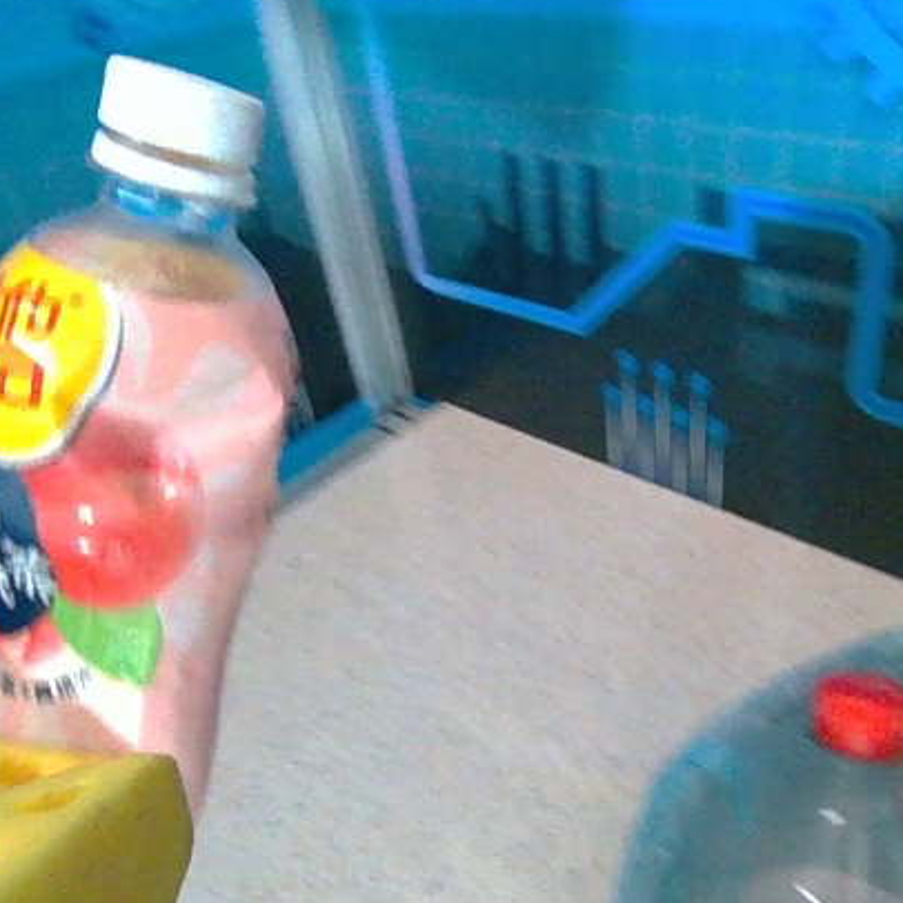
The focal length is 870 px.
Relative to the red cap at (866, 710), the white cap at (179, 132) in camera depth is closer.
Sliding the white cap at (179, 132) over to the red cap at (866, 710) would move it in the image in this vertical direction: down.
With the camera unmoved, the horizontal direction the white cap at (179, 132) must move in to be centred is right.
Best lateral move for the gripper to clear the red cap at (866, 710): left.
